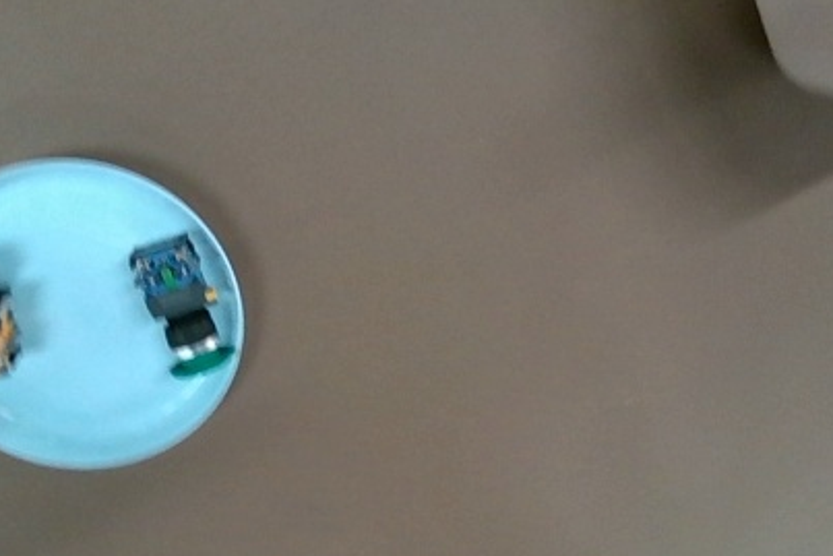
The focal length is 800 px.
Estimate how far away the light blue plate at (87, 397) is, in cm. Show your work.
Real span: about 18.5 cm
Edges: (72, 160), (72, 468)
Span in pixels = 468 - 160 = 308 px
Distance from the camera = focal length * real span / span in pixels = 800 * 18.5 / 308 = 48.1 cm
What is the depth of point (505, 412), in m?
0.542
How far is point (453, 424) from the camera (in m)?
0.537
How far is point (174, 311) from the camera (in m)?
0.447
